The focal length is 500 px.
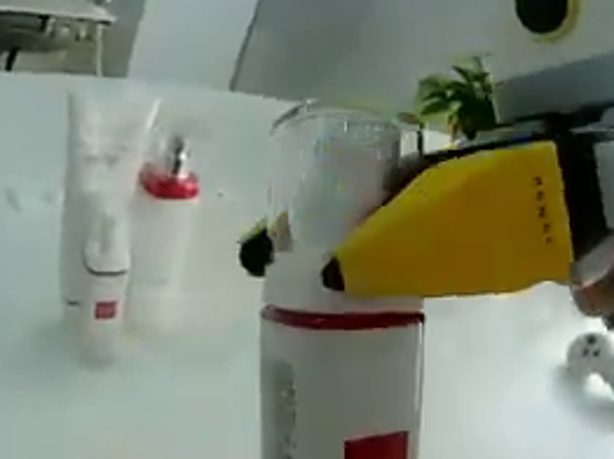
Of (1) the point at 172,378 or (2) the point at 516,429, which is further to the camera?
(2) the point at 516,429

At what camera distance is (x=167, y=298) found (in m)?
0.374

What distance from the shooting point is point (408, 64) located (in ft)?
8.808

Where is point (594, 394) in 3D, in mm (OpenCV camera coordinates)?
(347, 196, 503)

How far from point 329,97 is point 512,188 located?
311.1 cm

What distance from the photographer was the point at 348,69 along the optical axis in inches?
116.95

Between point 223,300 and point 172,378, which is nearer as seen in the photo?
point 172,378

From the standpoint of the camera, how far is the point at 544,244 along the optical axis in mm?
87

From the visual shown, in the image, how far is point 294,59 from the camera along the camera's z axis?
3.259m

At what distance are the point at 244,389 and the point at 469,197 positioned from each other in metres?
0.311

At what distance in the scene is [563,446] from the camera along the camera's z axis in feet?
1.320

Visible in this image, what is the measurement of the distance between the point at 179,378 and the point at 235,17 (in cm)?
271.9

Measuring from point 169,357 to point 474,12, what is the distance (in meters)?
2.591

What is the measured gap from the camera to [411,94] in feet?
8.822

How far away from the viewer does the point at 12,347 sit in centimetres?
30.6

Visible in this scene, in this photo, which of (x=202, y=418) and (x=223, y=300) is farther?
(x=223, y=300)

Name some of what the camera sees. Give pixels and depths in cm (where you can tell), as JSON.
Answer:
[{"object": "white tube", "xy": [92, 225], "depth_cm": 29.9}, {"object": "red-capped bottle", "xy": [162, 244], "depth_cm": 34.3}, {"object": "clear cap", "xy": [338, 165]}]

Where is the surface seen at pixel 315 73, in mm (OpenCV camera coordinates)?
(49, -1022, 3143)
